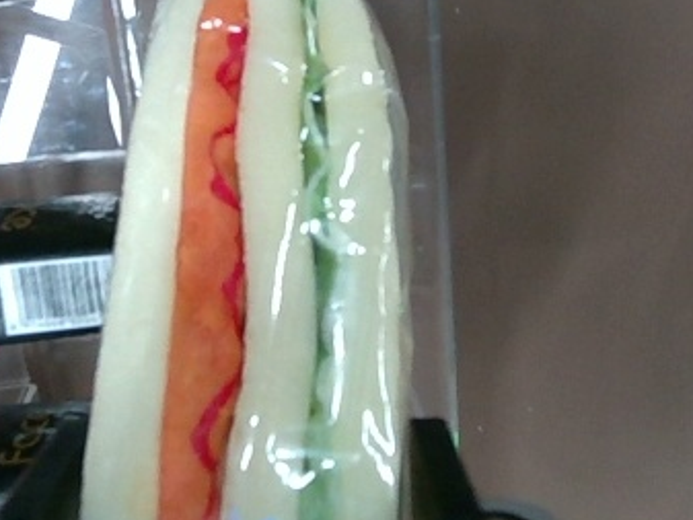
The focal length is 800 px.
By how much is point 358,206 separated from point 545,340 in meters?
0.270

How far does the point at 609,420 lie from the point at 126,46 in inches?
11.69

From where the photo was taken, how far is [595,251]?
37.9 cm

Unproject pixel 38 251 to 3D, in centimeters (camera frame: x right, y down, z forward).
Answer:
(-8.1, -0.2, 20.6)

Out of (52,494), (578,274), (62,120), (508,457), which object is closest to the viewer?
(52,494)

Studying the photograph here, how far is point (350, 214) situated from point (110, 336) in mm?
48

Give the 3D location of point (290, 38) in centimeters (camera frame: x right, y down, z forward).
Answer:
(-1.1, -4.5, 15.6)

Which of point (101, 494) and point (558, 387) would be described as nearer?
point (101, 494)

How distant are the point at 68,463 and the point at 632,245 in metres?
0.306

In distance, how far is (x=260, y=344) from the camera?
13.8 cm

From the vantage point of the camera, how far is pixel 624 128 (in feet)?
1.172

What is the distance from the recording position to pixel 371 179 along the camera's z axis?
0.148 m

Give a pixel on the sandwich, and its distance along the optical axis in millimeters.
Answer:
[260, 296], 140 millimeters

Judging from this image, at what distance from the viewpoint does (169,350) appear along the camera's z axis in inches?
5.44

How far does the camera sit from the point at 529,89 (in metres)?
0.346

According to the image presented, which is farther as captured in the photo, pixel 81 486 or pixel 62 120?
pixel 62 120

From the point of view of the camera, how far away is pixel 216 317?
0.460 feet

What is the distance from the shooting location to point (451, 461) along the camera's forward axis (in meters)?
0.132
